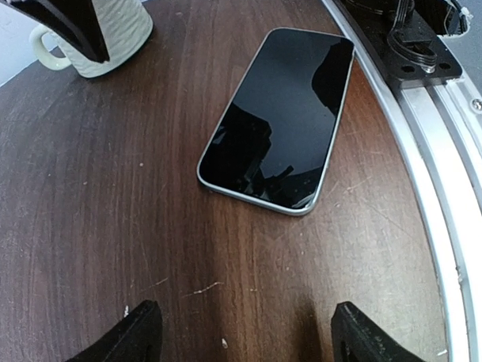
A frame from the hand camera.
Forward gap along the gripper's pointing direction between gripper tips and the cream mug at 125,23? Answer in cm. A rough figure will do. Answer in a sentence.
Moving straight along its axis, the tool tip reaches the level of the cream mug at 125,23 after 18 centimetres.
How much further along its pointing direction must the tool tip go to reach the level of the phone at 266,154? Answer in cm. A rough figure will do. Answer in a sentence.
For the fingertips to be even with the phone at 266,154, the arm must advance 8 centimetres.
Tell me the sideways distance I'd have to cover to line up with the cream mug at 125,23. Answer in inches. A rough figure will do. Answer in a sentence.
To line the gripper up with the cream mug at 125,23, it needs to move 5 inches to the left.
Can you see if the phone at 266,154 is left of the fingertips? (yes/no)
no
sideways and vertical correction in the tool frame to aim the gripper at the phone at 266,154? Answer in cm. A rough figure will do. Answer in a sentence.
To center the phone at 266,154 on the tool axis, the gripper moves 1 centimetre to the right and 4 centimetres up.
